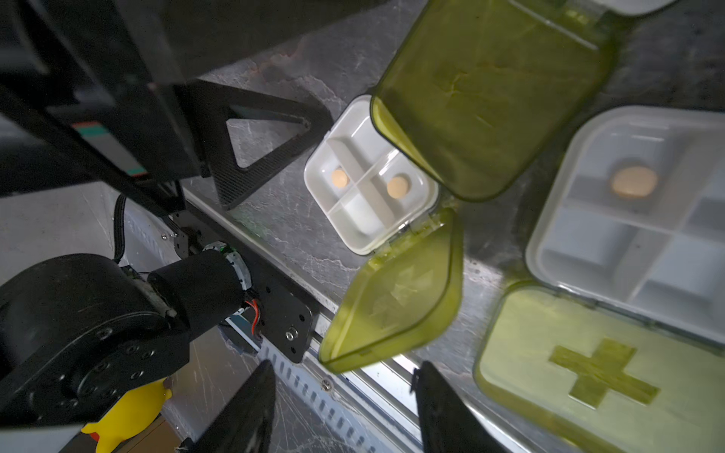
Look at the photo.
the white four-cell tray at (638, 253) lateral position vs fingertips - right 10 centimetres
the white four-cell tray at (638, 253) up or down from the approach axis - up
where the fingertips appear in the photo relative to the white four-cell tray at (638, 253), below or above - below
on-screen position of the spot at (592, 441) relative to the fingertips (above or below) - below
